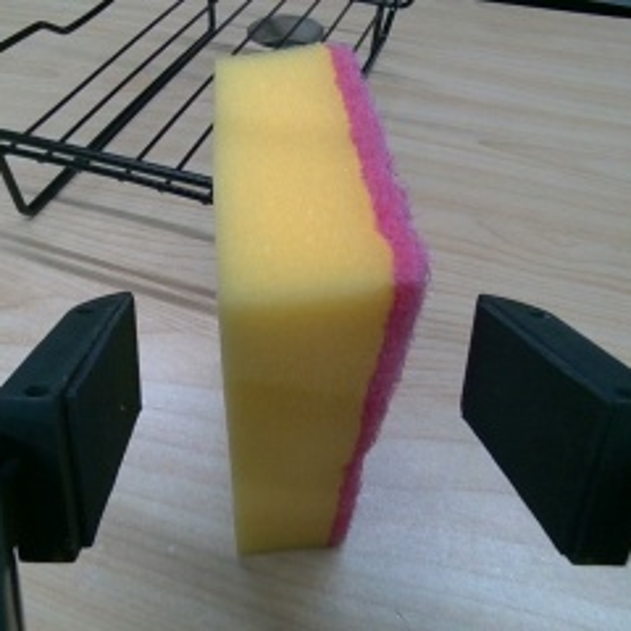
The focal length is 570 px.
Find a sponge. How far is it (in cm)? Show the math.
Location: (316, 243)
Endpoints: (218, 302), (421, 293)
Span in the image = √((421 − 218)² + (302 − 293)²) = 203 px
Actual span ≈ 2.8 cm
Distance = focal length × actual span ÷ span in the image = 570 × 2.8 ÷ 203 = 7.9 cm
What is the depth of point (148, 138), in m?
0.293
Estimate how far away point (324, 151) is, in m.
0.096
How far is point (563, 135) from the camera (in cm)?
28.8
